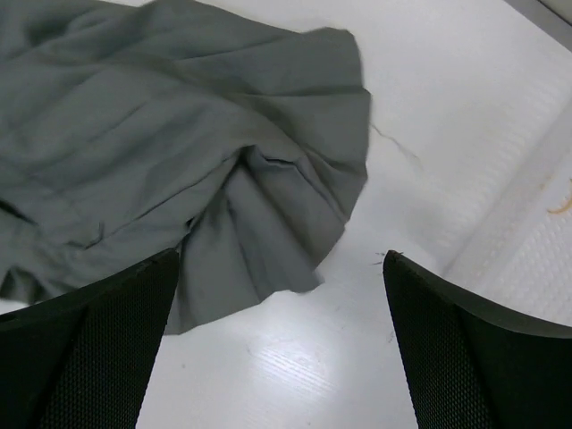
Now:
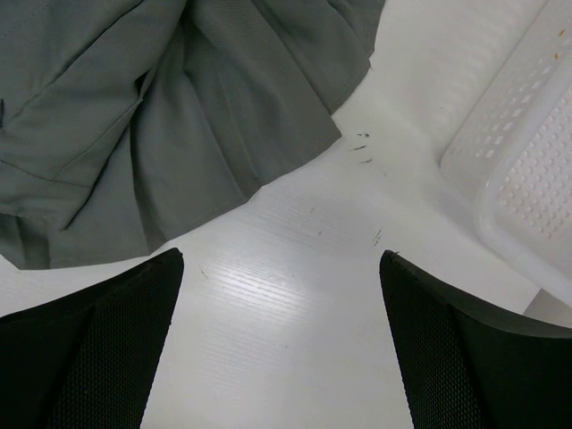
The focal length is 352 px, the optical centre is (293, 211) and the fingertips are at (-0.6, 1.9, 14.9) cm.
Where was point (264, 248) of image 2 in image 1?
[298, 335]
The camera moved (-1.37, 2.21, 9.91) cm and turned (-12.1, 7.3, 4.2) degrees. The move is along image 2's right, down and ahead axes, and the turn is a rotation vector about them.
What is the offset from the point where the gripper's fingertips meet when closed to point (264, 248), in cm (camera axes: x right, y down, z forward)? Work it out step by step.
Match in image 1: (298, 335)
Lens distortion: small
Without the rotation = (298, 335) rotated by (12.1, -7.3, -4.2) degrees = (260, 257)
Shift in y = 257 − 248 = 9 px, too small to triangulate
Depth by eye ≈ 30.8 cm
Right of the camera = (x − centre x) × depth / focal length = (264 − 293) × 30.8 / 352 = -2.5 cm
Down from the camera = (y − centre y) × depth / focal length = (248 − 211) × 30.8 / 352 = 3.2 cm
Offset = (right, down, depth) − fingertips = (-2.5, 3.2, 30.8) − (-0.6, 1.9, 14.9) = (-1.9, 1.3, 15.9) cm
Between the fingers? no
